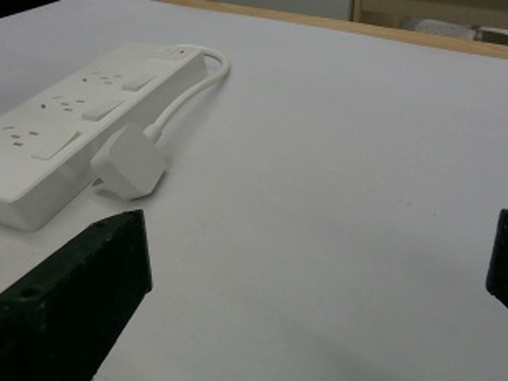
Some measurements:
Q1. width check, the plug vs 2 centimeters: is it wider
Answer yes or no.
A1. Yes

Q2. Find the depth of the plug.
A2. 20.5 centimeters

